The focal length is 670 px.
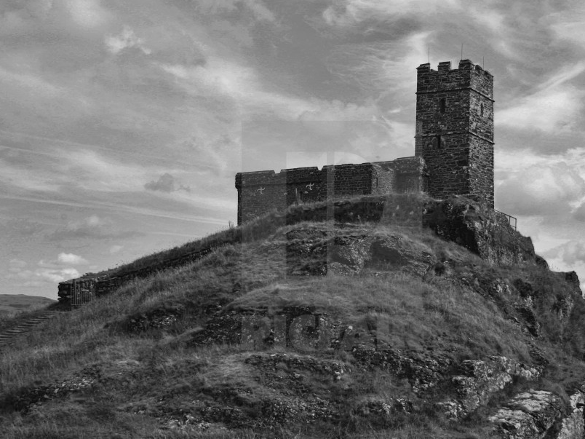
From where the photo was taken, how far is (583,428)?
74.7 ft

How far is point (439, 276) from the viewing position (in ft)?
98.4

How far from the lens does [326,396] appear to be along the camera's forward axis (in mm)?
19746

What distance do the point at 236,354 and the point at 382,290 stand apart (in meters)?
7.10

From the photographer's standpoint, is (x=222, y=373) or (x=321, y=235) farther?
(x=321, y=235)

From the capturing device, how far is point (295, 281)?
2807 cm

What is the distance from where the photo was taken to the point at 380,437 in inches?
710

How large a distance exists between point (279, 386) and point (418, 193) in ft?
62.9

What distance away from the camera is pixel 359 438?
1807 centimetres

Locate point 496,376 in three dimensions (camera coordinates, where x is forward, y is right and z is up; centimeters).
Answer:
(2231, 690, -532)

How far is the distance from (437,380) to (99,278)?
2453cm

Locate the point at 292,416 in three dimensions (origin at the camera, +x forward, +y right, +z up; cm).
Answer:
(1894, 0, -554)

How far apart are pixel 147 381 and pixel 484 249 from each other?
1959 centimetres

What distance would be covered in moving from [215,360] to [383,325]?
583cm

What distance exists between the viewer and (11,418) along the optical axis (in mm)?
20293

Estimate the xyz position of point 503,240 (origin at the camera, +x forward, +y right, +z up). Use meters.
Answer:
(35.89, 11.53, -1.16)

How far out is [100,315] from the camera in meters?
32.1

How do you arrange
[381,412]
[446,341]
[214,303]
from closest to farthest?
1. [381,412]
2. [446,341]
3. [214,303]

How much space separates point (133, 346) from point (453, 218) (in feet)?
58.6

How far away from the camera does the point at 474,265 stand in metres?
31.2

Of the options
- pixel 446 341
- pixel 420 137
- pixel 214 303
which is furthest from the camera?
pixel 420 137

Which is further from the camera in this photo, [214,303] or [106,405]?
[214,303]

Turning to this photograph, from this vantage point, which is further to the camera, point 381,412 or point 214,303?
point 214,303
